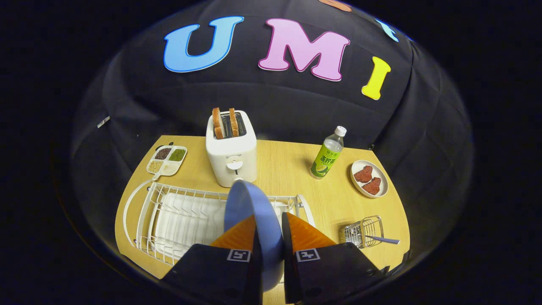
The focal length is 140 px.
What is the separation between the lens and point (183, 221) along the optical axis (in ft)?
0.84

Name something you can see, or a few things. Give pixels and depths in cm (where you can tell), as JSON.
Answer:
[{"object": "white toaster", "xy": [231, 154], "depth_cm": 28.6}, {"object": "small wire basket", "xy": [364, 232]}, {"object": "wooden table", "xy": [288, 170], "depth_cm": 47.7}, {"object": "spoon", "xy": [383, 240]}, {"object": "blue plate", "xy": [247, 207]}, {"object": "green bottle", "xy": [327, 154], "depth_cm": 37.7}]

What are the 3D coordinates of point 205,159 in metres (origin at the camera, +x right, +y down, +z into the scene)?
(-0.248, 0.003, 0.447)

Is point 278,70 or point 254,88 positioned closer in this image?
point 278,70

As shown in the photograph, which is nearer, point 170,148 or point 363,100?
point 170,148

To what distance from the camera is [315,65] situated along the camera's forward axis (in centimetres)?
38.9

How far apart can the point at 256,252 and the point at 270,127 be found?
1.890ft

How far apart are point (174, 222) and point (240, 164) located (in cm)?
25.7

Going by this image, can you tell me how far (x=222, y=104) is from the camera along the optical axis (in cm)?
47.9

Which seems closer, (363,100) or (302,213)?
(302,213)

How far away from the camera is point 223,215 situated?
303mm

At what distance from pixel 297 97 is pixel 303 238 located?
544mm

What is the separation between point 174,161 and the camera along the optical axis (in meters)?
0.39

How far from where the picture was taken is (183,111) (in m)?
0.46

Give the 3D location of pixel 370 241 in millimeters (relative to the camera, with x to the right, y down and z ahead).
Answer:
(285, 284, 262)

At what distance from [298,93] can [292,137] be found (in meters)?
0.25

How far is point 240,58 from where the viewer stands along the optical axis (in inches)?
13.45

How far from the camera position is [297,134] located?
655 millimetres
